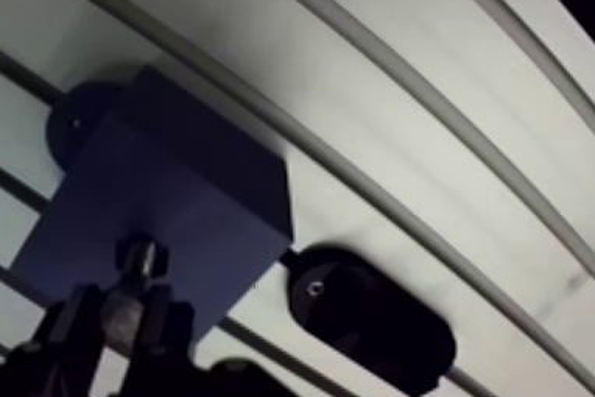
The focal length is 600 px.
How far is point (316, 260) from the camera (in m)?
0.277
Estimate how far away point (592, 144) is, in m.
0.244
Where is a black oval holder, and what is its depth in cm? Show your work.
Pixel: (368, 318)
Opposite edges: (341, 352), (391, 277)
Size in pixels = sqrt((391 - 341)^2 + (352 - 277)^2) = 90 px
Actual size: about 4.6 cm
Distance = focal length * actual size / size in pixels = 600 * 4.6 / 90 = 30.7 cm
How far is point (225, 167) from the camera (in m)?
0.208
